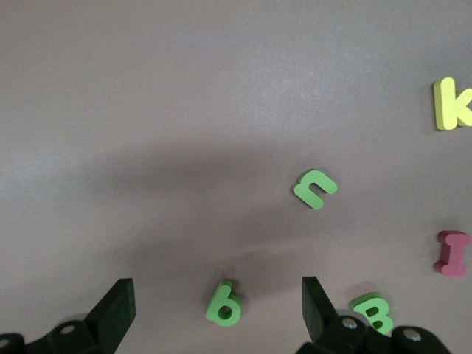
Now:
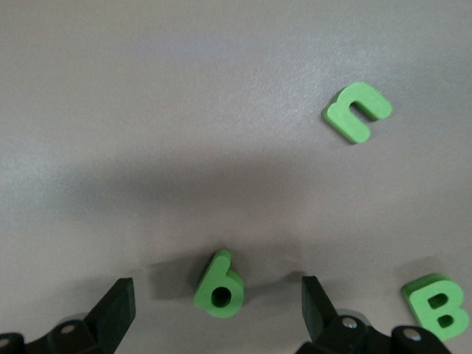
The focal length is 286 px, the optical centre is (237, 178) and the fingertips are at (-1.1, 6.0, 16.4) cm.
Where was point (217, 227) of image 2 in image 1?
[221, 264]
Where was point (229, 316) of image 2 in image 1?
[231, 325]
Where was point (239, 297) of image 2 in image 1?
[238, 312]
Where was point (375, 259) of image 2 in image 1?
[331, 283]
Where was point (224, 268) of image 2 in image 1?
[227, 293]
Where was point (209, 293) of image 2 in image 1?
[217, 309]
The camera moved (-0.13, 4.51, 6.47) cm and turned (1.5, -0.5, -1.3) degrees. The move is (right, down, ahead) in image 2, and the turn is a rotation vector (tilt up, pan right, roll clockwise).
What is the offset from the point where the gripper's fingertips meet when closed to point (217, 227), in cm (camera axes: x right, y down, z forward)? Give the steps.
Match in image 1: (221, 264)
Lens distortion: small
With the camera's turn undone = (221, 264) rotated by (-1.5, 0.5, 1.3) degrees = (221, 272)
Parallax in y = 272 - 227 = 45 px
Pixels from centre = 272 - 178 = 94 px
Depth = (focal length · move down - pixels from centre · move ahead) / parallax = (286 · 4.51 - 94 · 6.47) / 45 = (1289.86 - 608.18) / 45 = 681.68 / 45 = 15.1 cm
Right of the camera = (x - centre x) · depth / focal length = (217 - 237) · 15.1 / 286 = -1.1 cm
Down from the camera = (y - centre y) · depth / focal length = (227 - 178) · 15.1 / 286 = 2.6 cm
Offset = (right, down, depth) - fingertips = (-1.1, 2.6, 15.1) - (-1.1, 6.0, 16.4) = (0.0, -3.4, -1.3) cm
Between the fingers? no
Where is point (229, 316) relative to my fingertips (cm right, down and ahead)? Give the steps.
Match in image 1: (231, 325)
Lens distortion: small, but the shift is too small to rely on once the turn is undone
Depth by eye ≈ 15.6 cm
Right of the camera = (x - centre x) · depth / focal length = (229 - 237) · 15.6 / 286 = -0.4 cm
Down from the camera = (y - centre y) · depth / focal length = (316 - 178) · 15.6 / 286 = 7.5 cm
Offset = (right, down, depth) - fingertips = (-0.4, 7.5, 15.6) - (-1.1, 6.0, 16.4) = (0.7, 1.5, -0.8) cm
Between the fingers? maybe
